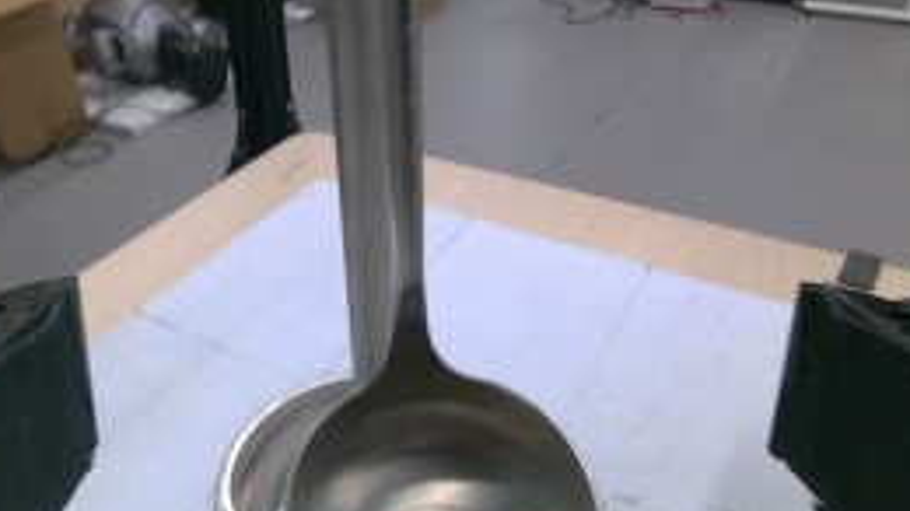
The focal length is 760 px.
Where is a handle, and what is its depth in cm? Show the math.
Pixel: (365, 162)
Edge pixels: (336, 119), (417, 116)
Span in the image = √((417 - 336)² + (119 - 116)²) = 81 px
True span ≈ 2.6 cm
Distance from the camera = focal length · true span / span in the image = 760 · 2.6 / 81 = 24.4 cm
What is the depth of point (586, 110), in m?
2.258
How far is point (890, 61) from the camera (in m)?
2.482
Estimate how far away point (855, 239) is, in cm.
163.8
